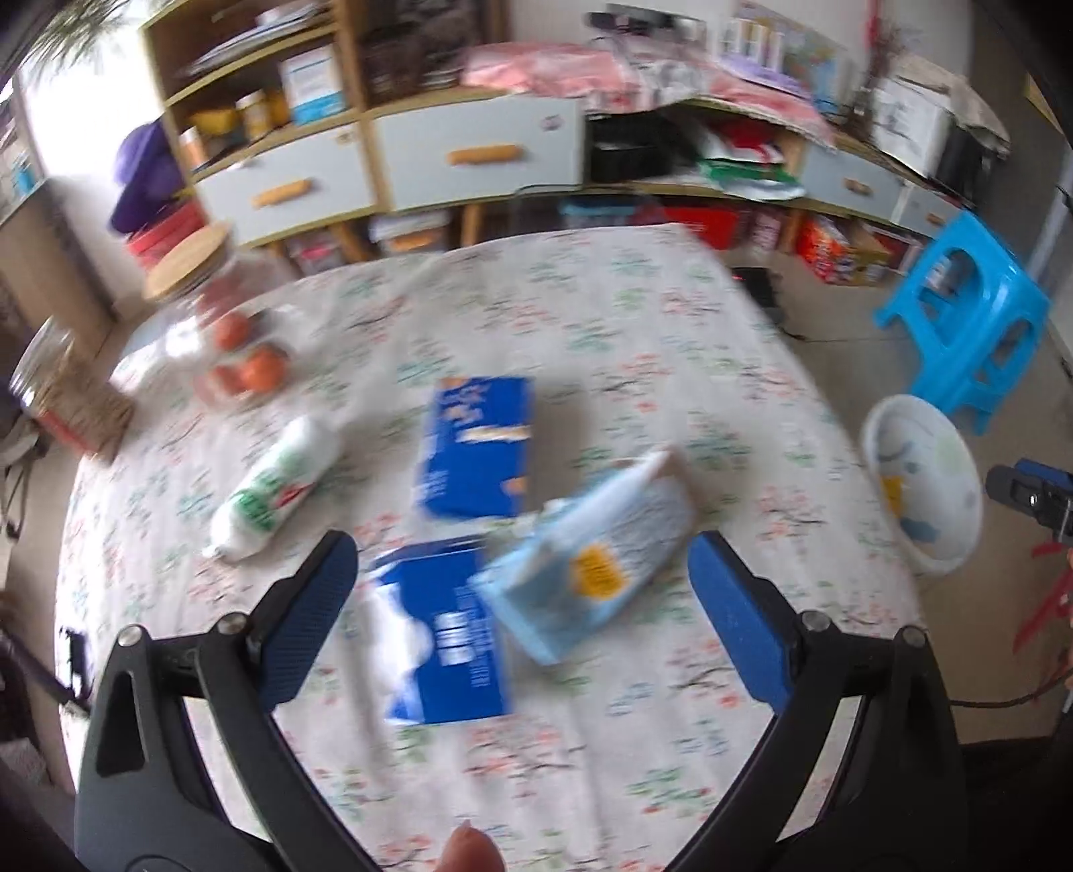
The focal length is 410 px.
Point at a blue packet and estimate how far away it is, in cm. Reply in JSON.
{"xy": [478, 419], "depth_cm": 24.8}
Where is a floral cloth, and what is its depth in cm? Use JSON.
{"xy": [638, 340], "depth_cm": 31.4}
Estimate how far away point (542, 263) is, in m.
0.371
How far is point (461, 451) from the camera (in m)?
0.237
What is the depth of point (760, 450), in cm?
25.5
